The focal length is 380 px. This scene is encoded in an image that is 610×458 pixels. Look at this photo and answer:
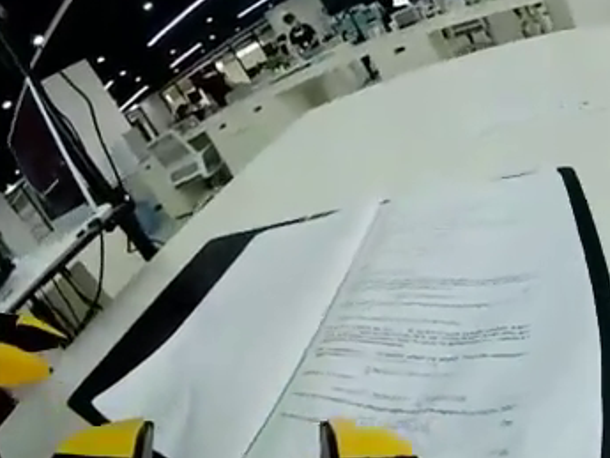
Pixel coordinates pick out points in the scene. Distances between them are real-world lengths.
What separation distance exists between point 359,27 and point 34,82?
17.916ft

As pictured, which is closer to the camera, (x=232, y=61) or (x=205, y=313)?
(x=205, y=313)

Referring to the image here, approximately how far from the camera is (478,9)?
2.08 metres

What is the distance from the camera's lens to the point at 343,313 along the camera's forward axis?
0.26m

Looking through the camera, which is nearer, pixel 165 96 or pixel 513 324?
pixel 513 324

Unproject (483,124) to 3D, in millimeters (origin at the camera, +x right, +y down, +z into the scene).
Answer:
(244, -141, 449)

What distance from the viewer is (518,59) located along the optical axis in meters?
0.64

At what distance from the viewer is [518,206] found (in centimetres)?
26.8

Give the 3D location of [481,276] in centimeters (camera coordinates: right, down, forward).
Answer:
(11.8, 2.8, 22.7)

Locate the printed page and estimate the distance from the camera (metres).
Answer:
(462, 326), 0.201 metres

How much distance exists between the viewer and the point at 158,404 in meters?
0.27

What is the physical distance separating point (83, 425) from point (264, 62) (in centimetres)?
551.5

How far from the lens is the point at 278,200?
57.0 cm

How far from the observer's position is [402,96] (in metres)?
0.77

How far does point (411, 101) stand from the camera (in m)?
0.70

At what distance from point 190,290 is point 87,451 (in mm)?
383

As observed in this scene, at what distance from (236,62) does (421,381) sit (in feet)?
18.33

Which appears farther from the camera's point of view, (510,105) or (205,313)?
(510,105)
